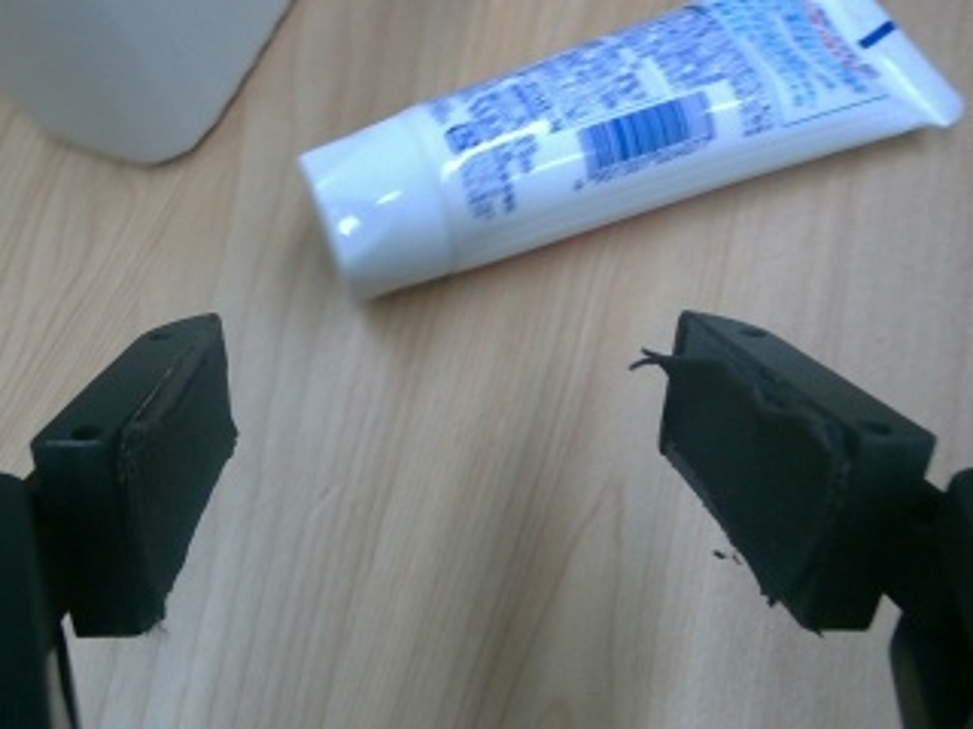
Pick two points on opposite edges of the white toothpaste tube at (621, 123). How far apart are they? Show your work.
Physical size: about 15.4 cm
Edge pixels: (319, 214), (904, 39)
Size in pixels = sqrt((904 - 319)^2 + (214 - 39)^2) = 611 px
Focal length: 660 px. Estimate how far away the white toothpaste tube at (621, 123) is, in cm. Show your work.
Depth = focal length * physical size / size in pixels = 660 * 15.4 / 611 = 16.6 cm
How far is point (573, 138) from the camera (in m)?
0.152
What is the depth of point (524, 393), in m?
0.162
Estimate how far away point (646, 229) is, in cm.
17.1
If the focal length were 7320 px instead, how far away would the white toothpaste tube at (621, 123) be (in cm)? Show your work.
Depth = focal length * physical size / size in pixels = 7320 * 15.4 / 611 = 184.5 cm
